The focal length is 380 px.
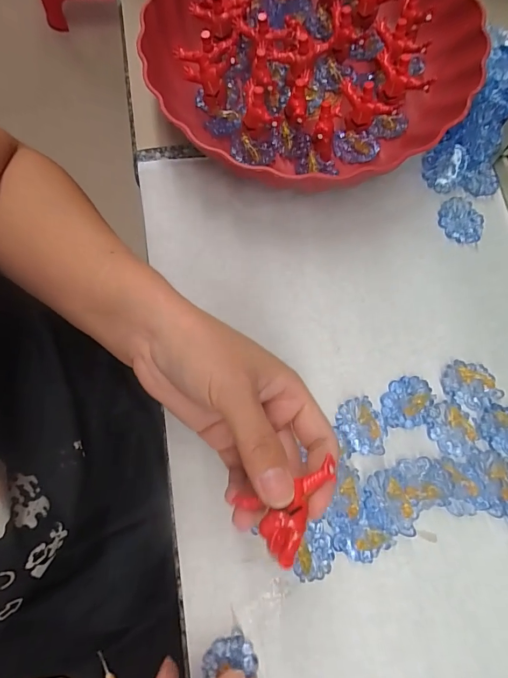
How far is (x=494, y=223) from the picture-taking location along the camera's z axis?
0.953ft

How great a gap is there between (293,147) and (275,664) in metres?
0.34

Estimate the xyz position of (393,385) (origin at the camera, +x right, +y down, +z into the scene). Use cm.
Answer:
(9.5, 3.1, 26.0)

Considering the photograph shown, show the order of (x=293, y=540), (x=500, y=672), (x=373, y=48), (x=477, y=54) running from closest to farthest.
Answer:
(x=293, y=540) → (x=500, y=672) → (x=477, y=54) → (x=373, y=48)

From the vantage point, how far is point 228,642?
0.726ft

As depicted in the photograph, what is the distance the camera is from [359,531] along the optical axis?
0.760ft

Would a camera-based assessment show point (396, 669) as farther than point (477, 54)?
No

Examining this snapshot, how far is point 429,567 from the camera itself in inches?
9.19

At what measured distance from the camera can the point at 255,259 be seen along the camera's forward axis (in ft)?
0.92

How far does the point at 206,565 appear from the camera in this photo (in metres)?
0.23

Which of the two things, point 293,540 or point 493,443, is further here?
point 493,443

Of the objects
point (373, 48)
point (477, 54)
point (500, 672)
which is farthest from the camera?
point (373, 48)

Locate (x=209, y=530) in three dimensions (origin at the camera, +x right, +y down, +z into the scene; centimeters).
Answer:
(-2.8, 12.1, 24.0)

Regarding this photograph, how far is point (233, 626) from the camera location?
0.22 meters

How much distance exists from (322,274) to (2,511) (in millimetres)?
246

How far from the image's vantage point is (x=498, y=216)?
29.2cm

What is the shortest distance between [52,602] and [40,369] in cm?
18.1

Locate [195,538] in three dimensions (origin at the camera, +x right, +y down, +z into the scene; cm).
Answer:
(-3.7, 12.5, 23.8)

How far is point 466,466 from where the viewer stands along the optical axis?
24.4cm

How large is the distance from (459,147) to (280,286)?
174mm

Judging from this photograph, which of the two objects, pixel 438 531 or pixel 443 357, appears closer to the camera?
pixel 438 531

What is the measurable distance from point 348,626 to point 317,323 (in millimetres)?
187

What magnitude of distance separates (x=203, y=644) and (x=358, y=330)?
217 mm
